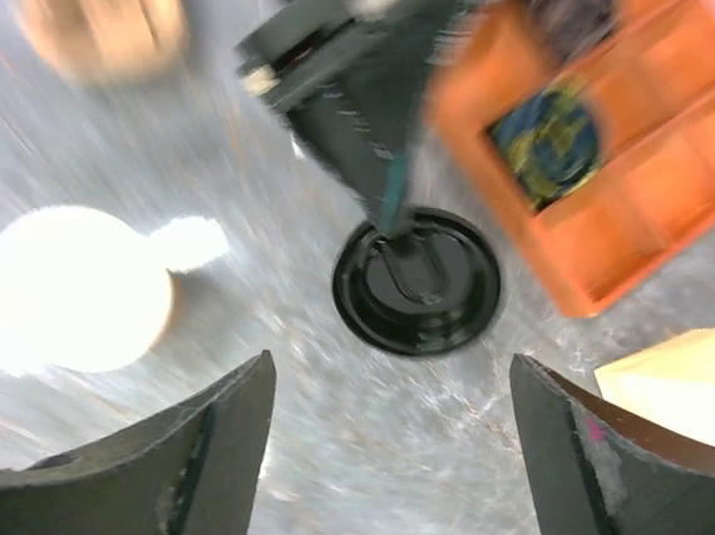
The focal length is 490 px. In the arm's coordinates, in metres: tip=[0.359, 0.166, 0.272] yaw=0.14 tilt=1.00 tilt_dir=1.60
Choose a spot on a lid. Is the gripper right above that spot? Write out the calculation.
Lid: at (417, 295)
Going straight down, the gripper lands at: (344, 363)
Offset right in the picture ≈ 0.059 m
Offset up in the picture ≈ 0.055 m
Picture right, in the arm's axes = (cos(yaw), sin(yaw)) = (cos(0.14), sin(0.14)) = (0.990, 0.140)
Picture up, in the arm's axes = (-sin(yaw), cos(yaw)) = (-0.140, 0.990)
Move = offset right · picture right + offset up · picture up = 0.059 · (0.990, 0.140) + 0.055 · (-0.140, 0.990) = (0.051, 0.063) m
Target = tip + move = (0.359, 0.166) + (0.051, 0.063) = (0.410, 0.229) m
Distance to move = √(0.051² + 0.063²) = 0.081 m
Lined up (within 0.02 m)? 0.081 ≥ 0.02, so no
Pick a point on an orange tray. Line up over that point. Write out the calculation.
Orange tray: at (695, 132)
Going straight down, the gripper lands at: (344, 363)
Offset right in the picture ≈ 0.298 m
Offset up in the picture ≈ 0.194 m
Picture right, in the arm's axes = (cos(yaw), sin(yaw)) = (cos(0.14), sin(0.14)) = (0.990, 0.140)
Picture up, in the arm's axes = (-sin(yaw), cos(yaw)) = (-0.140, 0.990)
Move = offset right · picture right + offset up · picture up = 0.298 · (0.990, 0.140) + 0.194 · (-0.140, 0.990) = (0.268, 0.234) m
Target = tip + move = (0.359, 0.166) + (0.268, 0.234) = (0.627, 0.400) m
Distance to move = √(0.268² + 0.234²) = 0.356 m
Already lined up (within 0.02 m)? 0.356 ≥ 0.02, so no
